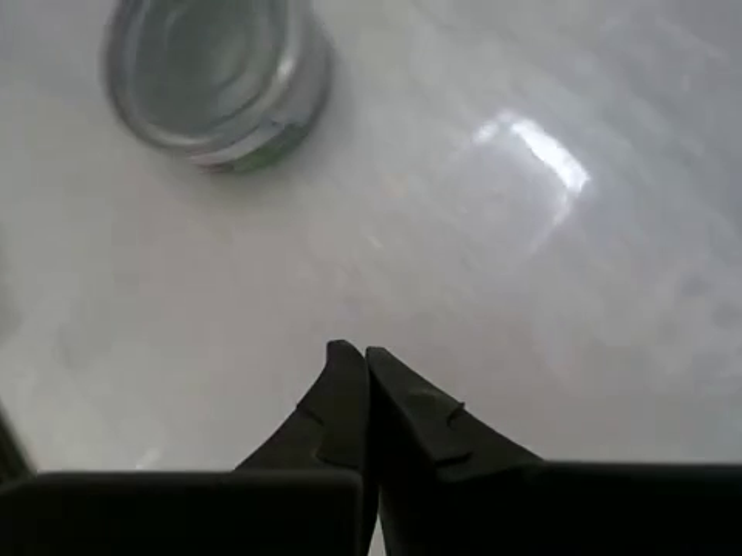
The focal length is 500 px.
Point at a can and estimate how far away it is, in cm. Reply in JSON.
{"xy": [218, 62], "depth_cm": 19.3}
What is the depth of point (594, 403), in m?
0.168
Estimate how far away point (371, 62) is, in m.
0.201
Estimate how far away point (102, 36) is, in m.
0.245
